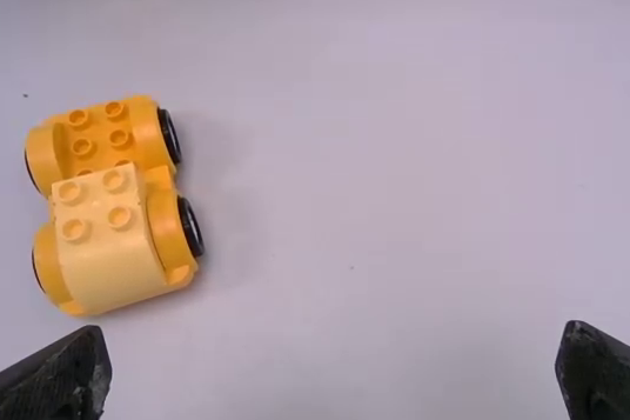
Query: pointing at the orange-yellow wheeled chassis @ (148, 134): required horizontal and vertical move
Result: Left 8.0 cm / up 0.4 cm
Query: Which way should I jog the tool to line it up with the paler yellow block @ (105, 252), left or right?
Result: Left
Query: Tell me whether the jaws would still fall short of the orange-yellow wheeled chassis @ (148, 134) once pushed 20 cm along their axis.
Result: No
Query: What is the projected distance from the fingertips to the paler yellow block @ (105, 252) along the approach direction?
Result: About 6.9 cm
